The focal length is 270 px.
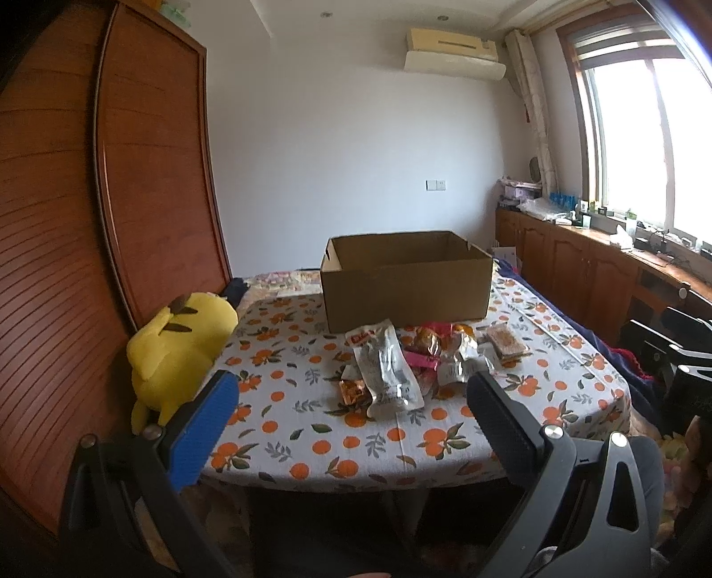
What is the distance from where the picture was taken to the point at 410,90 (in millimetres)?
1729

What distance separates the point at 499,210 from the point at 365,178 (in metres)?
1.20

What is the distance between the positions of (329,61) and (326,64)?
4.0 cm

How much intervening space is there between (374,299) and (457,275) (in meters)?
0.15

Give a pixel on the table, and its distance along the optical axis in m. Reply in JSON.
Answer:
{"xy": [312, 449], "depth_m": 0.270}

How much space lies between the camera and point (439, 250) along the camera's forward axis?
2.150 feet

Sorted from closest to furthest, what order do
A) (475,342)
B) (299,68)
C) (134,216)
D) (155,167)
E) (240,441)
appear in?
1. (240,441)
2. (475,342)
3. (134,216)
4. (155,167)
5. (299,68)

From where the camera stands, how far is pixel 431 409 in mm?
311

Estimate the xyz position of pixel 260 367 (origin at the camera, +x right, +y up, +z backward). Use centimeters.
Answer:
(-15.1, -11.8, -41.3)

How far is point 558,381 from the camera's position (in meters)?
0.30

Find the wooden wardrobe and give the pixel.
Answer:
(89, 222)

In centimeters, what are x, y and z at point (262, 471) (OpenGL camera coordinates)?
(-9.9, -19.2, -23.9)

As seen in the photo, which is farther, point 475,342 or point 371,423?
point 475,342

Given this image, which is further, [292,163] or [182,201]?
[292,163]

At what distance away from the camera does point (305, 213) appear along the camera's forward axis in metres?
2.13

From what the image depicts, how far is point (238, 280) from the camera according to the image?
1.31 meters

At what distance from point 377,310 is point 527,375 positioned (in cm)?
27.2

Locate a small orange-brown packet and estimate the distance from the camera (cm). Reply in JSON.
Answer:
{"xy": [354, 391], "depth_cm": 33.6}

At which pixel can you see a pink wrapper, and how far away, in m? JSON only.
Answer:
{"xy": [421, 358], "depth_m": 0.365}

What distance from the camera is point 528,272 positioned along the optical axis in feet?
5.90

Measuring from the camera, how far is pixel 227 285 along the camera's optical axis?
50.39 inches

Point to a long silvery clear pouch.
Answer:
[390, 371]

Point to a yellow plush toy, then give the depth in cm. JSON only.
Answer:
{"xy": [178, 347], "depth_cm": 57.2}
